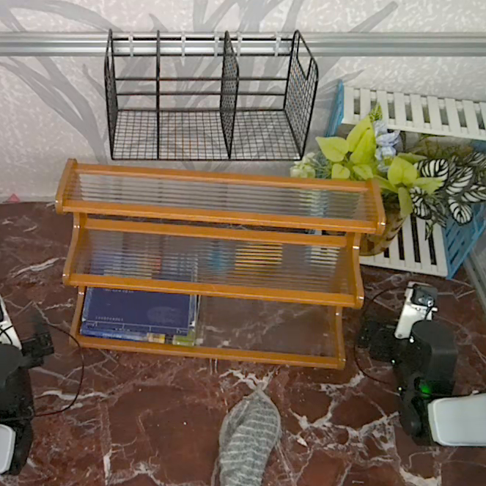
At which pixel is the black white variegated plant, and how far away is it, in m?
(461, 169), 0.913 m
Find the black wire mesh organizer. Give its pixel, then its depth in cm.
(195, 97), 107.3 cm
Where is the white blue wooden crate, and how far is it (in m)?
(438, 246), 1.133 m
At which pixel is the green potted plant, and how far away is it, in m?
(368, 150), 0.943 m
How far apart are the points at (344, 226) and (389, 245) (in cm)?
39.1
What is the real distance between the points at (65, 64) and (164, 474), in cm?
74.6
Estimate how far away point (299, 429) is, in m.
0.899
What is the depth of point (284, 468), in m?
0.859
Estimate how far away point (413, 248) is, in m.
1.127
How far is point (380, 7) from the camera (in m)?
0.941
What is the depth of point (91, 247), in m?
1.053
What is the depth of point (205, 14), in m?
0.944
